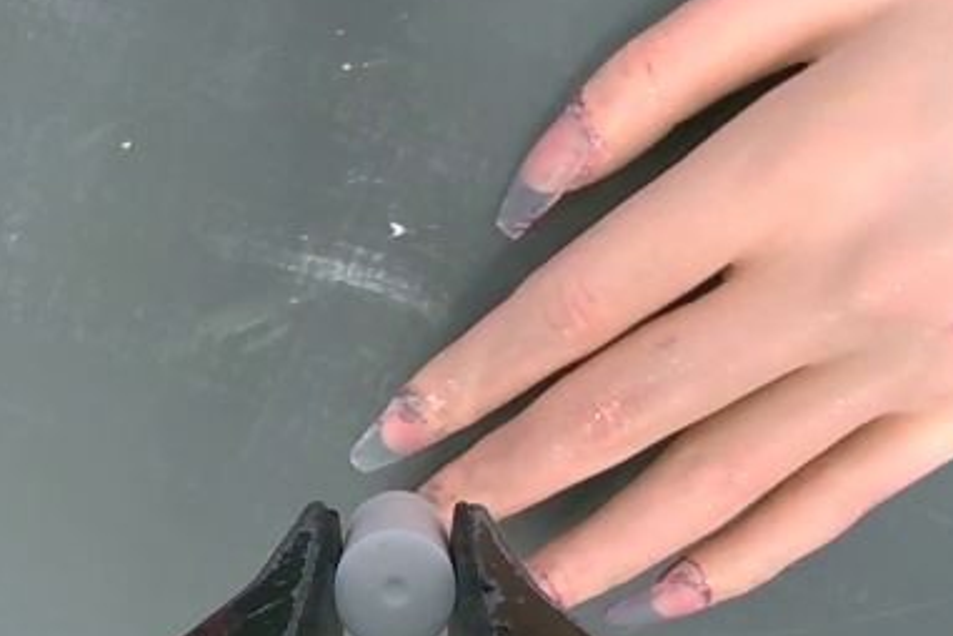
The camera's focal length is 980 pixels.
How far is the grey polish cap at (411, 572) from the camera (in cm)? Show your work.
Physical size ≈ 1.4 cm
Opposite edges: (336, 572), (453, 572)
Apparent size = 453 − 336 = 117 px
Distance = focal length × physical size ÷ apparent size = 980 × 1.4 ÷ 117 = 11.7 cm
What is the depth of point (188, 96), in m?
0.187
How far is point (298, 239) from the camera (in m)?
0.191
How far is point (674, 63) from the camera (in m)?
0.160
